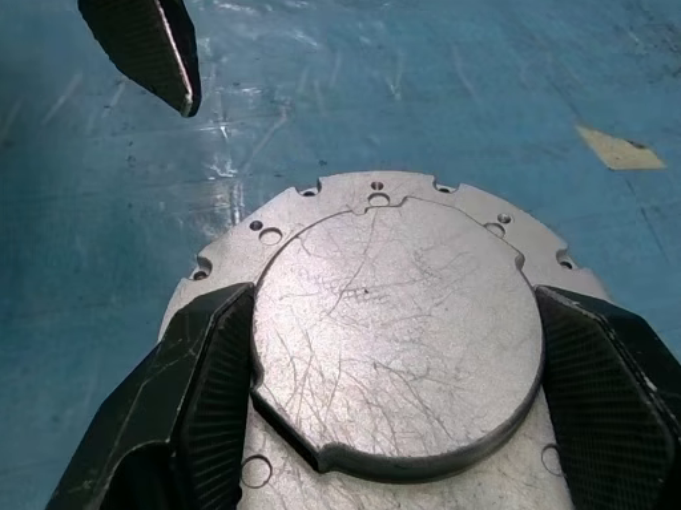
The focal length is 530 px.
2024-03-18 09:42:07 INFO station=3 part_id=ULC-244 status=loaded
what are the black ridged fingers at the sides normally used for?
gripping and holding objects
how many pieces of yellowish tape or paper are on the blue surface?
there's one yellowish piece on the blue surface.
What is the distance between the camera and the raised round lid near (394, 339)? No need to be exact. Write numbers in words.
Nine centimetres
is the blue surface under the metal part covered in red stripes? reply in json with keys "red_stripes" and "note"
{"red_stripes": false, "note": "the blue surface has no red stripes, just scuffs and marks"}
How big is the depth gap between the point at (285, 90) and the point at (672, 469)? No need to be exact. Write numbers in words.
Fifteen centimetres
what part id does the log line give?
the part id in the log line is ULC-244.
